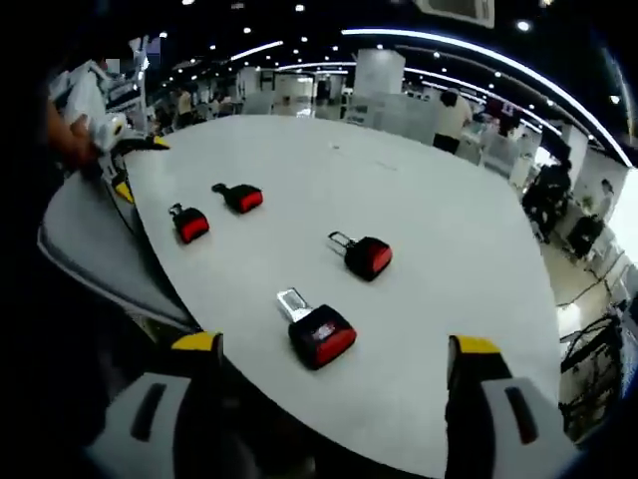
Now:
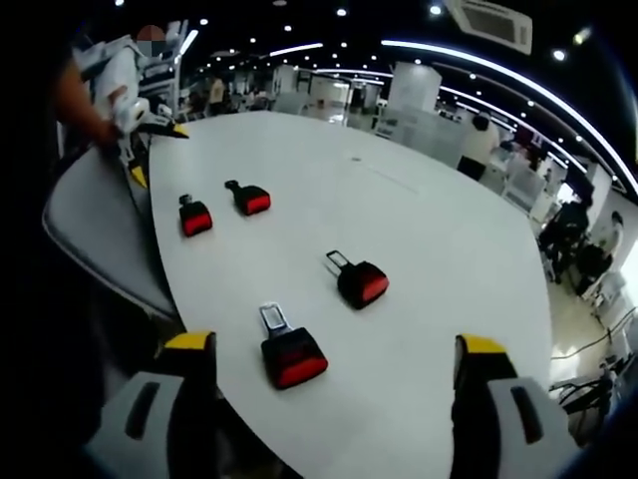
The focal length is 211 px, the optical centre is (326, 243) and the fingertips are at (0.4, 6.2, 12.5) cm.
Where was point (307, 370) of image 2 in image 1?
[339, 344]
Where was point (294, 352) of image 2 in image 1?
[322, 329]
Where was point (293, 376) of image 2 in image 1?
[326, 353]
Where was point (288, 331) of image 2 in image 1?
[311, 310]
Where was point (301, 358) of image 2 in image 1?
[330, 334]
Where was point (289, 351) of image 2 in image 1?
[317, 329]
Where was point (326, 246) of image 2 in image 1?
[326, 229]
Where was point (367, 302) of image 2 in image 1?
[377, 273]
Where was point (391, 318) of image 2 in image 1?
[401, 284]
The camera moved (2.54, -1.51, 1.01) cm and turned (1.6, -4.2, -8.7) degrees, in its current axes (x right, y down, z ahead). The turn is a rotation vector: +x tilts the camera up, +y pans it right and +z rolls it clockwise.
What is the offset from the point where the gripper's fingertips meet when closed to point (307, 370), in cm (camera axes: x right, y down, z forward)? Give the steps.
In image 1: (339, 344)
Lens distortion: large, but it mostly cancels out here
Corrected for the turn = (339, 344) rotated by (-1.6, 4.2, 8.7) degrees = (339, 354)
Shift in x = 339 − 307 = 32 px
Pixels from centre = 339 − 326 = 13 px
Depth = (focal length × move right − pixels from centre × move ahead) / shift = (211 × 2.54 − 13 × 1.01) / 32 = (535.94 − 13.13) / 32 = 522.81 / 32 = 16.3 cm
Right of the camera ≈ -1.7 cm
Down from the camera ≈ 11.3 cm
Offset = (right, down, depth) − fingertips = (-1.7, 11.3, 16.3) − (0.4, 6.2, 12.5) = (-2.1, 5.1, 3.8) cm
Is that point where the fingertips would close? no
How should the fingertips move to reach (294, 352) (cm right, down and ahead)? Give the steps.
In image 1: (322, 329)
Lens distortion: too large to triangulate
Depth ≈ 16.4 cm
Right of the camera ≈ -2.8 cm
Down from the camera ≈ 9.5 cm
Offset = (right, down, depth) − fingertips = (-2.8, 9.5, 16.4) − (0.4, 6.2, 12.5) = (-3.2, 3.3, 3.9) cm
Is that point where the fingertips would close? no
